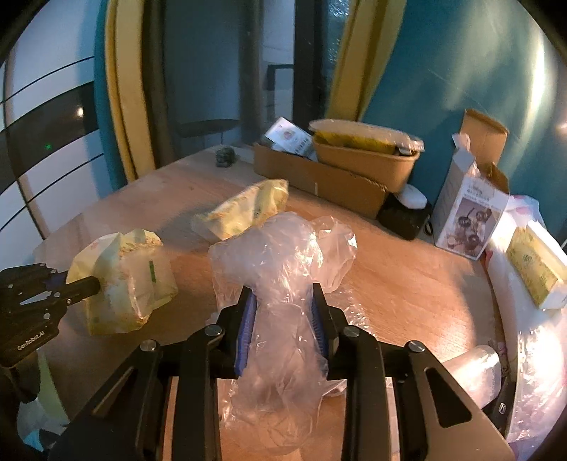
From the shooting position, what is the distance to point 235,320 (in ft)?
0.27

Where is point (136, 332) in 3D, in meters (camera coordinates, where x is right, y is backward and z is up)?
(-0.144, -0.166, -0.096)

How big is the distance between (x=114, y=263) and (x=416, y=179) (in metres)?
0.44

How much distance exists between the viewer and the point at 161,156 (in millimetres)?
603

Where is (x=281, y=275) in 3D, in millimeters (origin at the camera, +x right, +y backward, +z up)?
(0, -113, -21)

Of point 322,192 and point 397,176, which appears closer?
point 397,176

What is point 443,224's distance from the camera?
0.26 m

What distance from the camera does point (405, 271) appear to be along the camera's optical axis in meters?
0.24

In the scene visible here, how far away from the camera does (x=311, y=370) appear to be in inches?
3.69

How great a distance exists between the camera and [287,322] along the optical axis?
0.339 feet

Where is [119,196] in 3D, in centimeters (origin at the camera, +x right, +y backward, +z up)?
(-34.8, -36.8, 8.6)

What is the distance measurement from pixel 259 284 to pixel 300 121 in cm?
47.0

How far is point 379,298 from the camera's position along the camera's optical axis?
0.21 m

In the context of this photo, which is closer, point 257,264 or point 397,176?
point 257,264

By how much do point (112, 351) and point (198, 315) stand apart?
4.18 inches

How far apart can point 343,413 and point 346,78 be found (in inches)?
17.71

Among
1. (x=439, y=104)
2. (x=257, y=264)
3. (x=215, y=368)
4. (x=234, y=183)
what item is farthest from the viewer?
(x=234, y=183)

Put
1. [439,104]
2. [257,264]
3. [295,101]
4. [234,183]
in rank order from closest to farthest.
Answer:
[257,264]
[439,104]
[234,183]
[295,101]

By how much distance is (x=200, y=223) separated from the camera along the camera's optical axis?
24.6 cm

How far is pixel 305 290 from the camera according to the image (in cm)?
11.0

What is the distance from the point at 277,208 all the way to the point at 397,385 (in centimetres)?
22.9

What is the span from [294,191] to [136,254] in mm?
288
